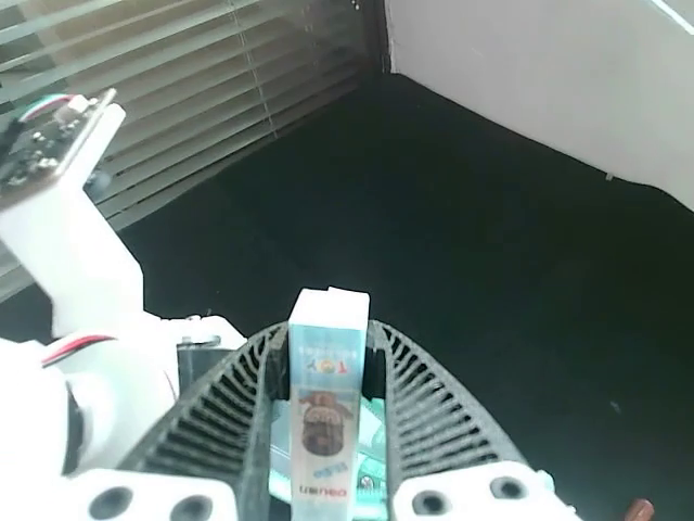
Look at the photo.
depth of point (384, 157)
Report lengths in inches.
26.8
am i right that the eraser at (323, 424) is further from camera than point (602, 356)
no
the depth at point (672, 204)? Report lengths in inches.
21.3
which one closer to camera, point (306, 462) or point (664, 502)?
point (306, 462)
